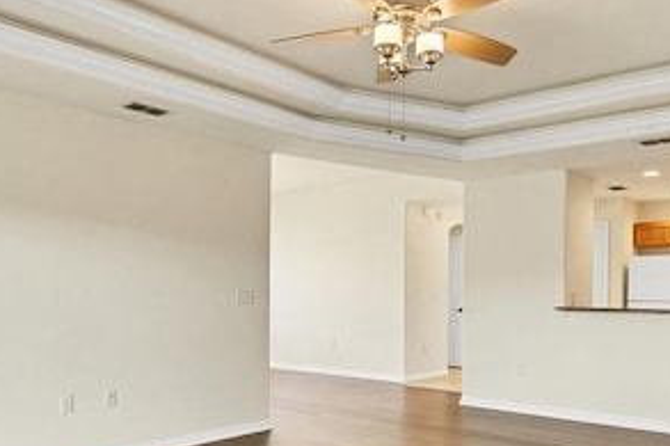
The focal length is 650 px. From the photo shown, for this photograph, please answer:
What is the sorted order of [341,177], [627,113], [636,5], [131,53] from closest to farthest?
[636,5]
[131,53]
[627,113]
[341,177]

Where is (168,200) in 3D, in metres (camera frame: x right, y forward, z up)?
(-1.24, 5.04, 0.16)

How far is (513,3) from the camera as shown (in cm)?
336

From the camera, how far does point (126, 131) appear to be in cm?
485

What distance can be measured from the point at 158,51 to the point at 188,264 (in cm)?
182

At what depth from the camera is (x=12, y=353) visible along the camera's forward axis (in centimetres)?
417

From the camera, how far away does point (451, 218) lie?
9006 mm

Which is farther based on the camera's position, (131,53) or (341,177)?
(341,177)

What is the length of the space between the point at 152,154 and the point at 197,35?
4.51ft

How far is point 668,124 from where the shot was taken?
15.0 feet

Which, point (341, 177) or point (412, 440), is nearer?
point (412, 440)

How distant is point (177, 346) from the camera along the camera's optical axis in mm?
5019

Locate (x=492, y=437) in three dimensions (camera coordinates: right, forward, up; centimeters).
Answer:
(130, 513, -177)

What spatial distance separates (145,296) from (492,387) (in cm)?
357

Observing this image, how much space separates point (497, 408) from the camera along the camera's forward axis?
6.33 metres

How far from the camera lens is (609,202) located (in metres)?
8.56

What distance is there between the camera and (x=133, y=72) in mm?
4023

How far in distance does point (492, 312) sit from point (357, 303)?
2.50m

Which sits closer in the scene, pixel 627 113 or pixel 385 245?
pixel 627 113

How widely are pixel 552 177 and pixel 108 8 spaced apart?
4348 mm

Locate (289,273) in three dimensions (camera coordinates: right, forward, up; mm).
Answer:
(-636, 9537, -759)

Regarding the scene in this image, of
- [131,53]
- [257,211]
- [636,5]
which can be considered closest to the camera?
[636,5]

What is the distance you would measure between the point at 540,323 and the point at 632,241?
3472 mm
